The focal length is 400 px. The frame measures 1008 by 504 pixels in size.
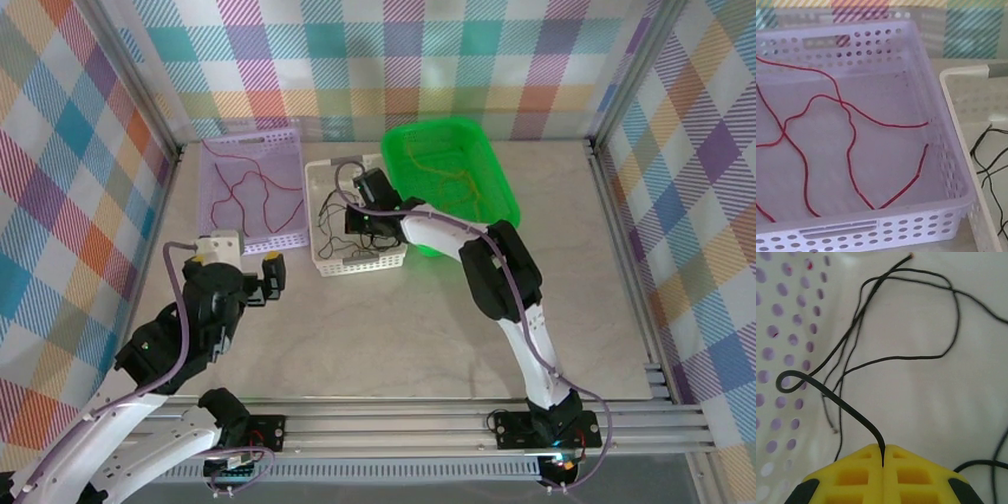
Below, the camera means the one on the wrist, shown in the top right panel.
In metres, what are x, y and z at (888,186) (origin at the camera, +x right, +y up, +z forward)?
(0.008, -0.071, 0.465)

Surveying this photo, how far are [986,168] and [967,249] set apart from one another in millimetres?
115

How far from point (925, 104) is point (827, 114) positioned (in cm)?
13.8

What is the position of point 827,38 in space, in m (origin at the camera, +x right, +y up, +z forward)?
(-0.077, 0.123, 0.592)

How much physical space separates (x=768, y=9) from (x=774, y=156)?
0.842 ft

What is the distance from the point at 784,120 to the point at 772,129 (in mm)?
22

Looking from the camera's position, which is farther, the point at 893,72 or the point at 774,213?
the point at 893,72

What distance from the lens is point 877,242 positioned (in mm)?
390

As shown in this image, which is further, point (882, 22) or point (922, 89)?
point (882, 22)

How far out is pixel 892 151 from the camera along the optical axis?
50.5 centimetres

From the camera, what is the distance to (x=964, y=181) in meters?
0.371

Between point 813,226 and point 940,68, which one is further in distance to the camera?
point 940,68

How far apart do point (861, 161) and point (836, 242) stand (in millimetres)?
140

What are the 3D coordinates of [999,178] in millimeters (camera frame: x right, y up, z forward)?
(140, -62, 467)

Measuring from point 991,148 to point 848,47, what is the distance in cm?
25.6

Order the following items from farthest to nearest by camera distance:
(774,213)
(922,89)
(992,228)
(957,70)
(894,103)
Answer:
(894,103) → (922,89) → (957,70) → (774,213) → (992,228)

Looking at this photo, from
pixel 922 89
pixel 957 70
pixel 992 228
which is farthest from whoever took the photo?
pixel 922 89

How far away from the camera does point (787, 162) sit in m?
0.500

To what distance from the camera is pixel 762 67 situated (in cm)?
60.2

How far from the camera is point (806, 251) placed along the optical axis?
0.382m

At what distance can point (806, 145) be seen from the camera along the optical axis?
0.520 m

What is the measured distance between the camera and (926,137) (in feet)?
1.704

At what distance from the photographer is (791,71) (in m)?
0.610
